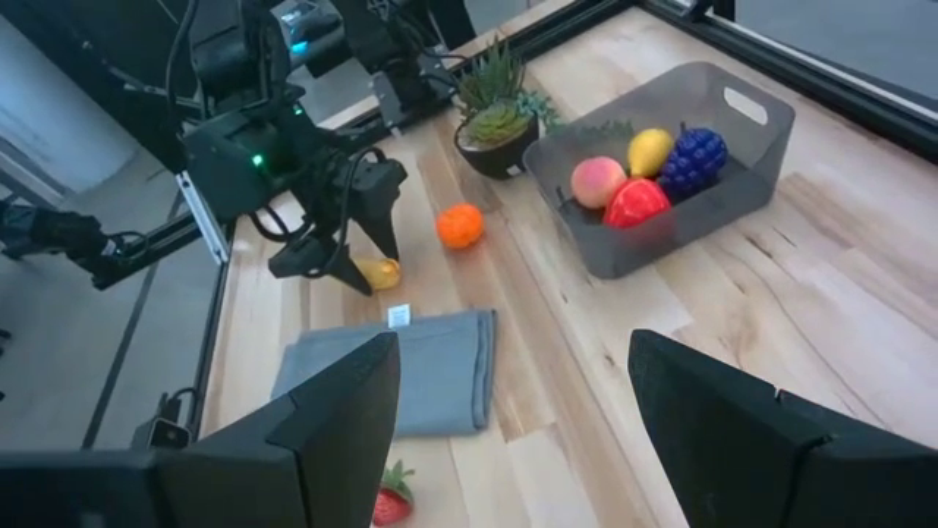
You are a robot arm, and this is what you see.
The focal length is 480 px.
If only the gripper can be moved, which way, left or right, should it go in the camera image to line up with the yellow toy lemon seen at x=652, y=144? Right.
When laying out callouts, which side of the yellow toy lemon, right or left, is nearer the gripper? Left.
